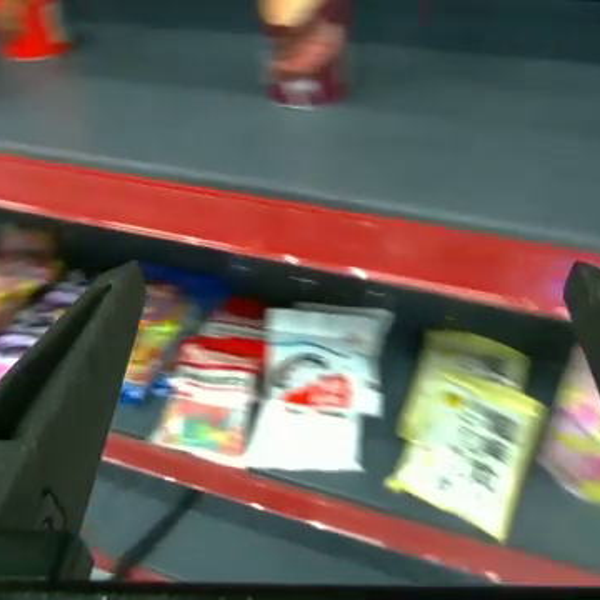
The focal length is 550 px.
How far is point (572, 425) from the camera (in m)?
0.59
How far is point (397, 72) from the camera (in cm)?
50.8
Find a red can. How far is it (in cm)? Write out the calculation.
Location: (295, 69)
Edges: (269, 54), (344, 54)
Apparent size = 344 - 269 = 75 px
Actual size ≈ 5.8 cm
Distance from the camera = focal length × actual size / apparent size = 550 × 5.8 / 75 = 42.5 cm
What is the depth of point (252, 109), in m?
0.46
